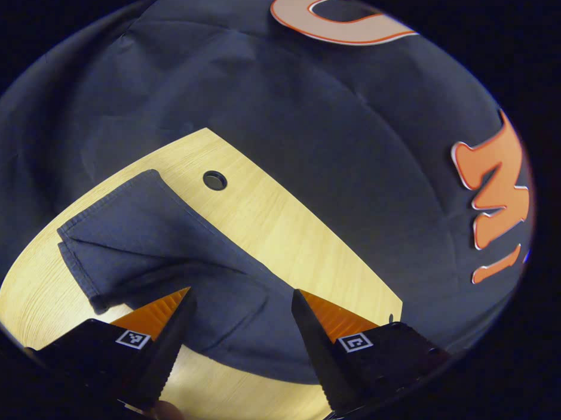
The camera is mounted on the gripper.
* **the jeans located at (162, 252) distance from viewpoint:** 25 centimetres
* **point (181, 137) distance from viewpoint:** 54 centimetres
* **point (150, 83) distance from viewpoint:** 34 centimetres
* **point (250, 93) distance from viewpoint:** 38 centimetres
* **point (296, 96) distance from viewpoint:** 35 centimetres
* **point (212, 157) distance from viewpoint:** 46 centimetres
